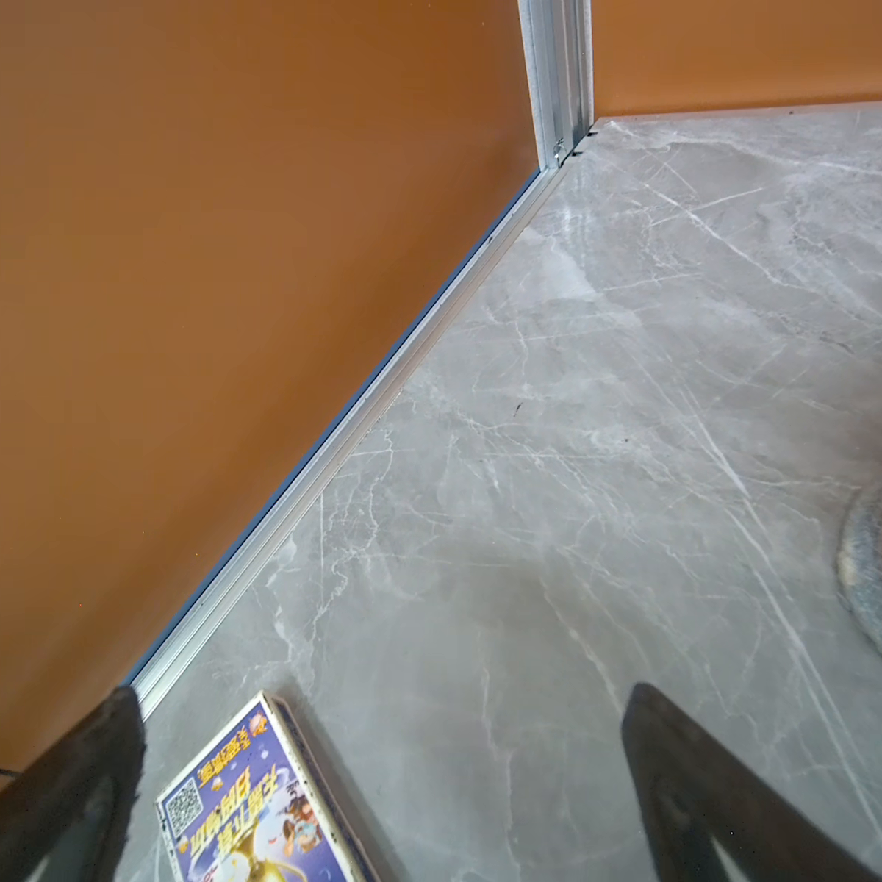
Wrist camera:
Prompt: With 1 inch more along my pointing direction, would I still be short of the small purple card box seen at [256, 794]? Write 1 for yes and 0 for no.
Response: 1

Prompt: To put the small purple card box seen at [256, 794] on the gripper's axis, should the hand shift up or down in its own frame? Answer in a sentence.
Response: Move the gripper down.

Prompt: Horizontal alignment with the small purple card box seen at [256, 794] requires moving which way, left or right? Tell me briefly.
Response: The small purple card box seen at [256, 794]? left.

